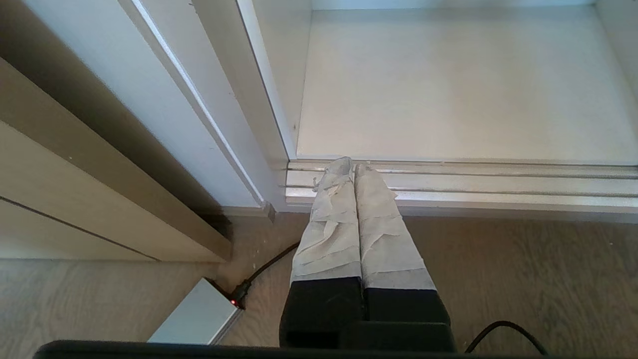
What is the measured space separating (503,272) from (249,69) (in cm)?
63.5

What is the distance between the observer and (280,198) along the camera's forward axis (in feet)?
2.317

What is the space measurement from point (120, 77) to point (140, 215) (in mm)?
172

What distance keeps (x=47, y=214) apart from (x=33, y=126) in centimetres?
21.6

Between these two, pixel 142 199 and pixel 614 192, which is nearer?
pixel 142 199

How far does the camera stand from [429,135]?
2.453ft

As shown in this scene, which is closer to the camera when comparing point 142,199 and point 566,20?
point 142,199

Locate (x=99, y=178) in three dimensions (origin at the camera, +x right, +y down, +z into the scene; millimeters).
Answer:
(-221, -1, 326)

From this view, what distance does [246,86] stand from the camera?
0.455 meters

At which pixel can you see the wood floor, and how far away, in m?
(524,279), 0.668 m

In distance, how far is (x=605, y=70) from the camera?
0.797 metres

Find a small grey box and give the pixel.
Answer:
[194,319]

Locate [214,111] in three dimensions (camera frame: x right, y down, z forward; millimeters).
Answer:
(-133, -87, 418)

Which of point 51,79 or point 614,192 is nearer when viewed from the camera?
point 51,79

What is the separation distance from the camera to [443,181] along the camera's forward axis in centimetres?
70.0

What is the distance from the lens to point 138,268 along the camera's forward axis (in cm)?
72.8

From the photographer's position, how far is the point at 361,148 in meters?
0.746

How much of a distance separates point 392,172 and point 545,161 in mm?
331

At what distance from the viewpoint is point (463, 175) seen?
2.306 feet

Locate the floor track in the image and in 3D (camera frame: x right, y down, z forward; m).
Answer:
(474, 184), at (0.330, 0.011, 0.692)
